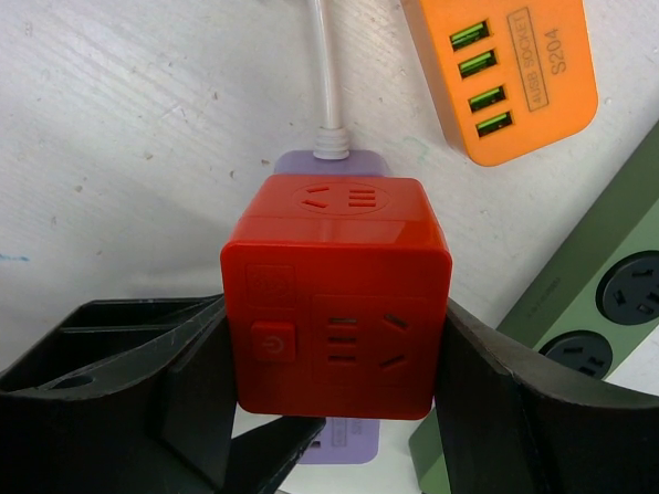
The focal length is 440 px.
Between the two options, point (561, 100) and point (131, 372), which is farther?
point (561, 100)

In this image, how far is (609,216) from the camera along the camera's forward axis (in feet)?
0.610

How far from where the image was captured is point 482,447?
9.0cm

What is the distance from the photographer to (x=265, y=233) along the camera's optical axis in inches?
4.42

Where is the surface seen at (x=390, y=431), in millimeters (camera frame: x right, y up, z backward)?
(37, -111, -260)

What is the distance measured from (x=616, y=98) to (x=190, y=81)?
0.175 metres

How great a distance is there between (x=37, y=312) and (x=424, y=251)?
20.9 cm

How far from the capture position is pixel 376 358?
0.120m

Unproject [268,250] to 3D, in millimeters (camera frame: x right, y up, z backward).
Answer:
(-15, -1, -109)

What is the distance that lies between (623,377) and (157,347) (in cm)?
26.1

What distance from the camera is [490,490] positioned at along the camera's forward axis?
86 millimetres

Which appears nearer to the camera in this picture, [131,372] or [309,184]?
[131,372]

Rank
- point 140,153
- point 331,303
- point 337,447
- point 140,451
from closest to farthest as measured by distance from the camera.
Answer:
1. point 140,451
2. point 331,303
3. point 140,153
4. point 337,447

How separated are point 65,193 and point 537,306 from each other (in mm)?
223

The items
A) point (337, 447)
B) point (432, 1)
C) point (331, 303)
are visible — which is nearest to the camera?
point (331, 303)

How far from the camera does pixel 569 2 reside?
0.443 feet

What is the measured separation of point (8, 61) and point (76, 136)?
0.114 feet

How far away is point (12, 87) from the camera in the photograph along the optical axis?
0.575 ft

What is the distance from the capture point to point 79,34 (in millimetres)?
167

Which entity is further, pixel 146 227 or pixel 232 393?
pixel 146 227

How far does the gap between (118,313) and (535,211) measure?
190 millimetres

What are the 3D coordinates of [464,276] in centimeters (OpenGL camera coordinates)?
(6.7, -1.5, -21.4)

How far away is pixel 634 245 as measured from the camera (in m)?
0.176
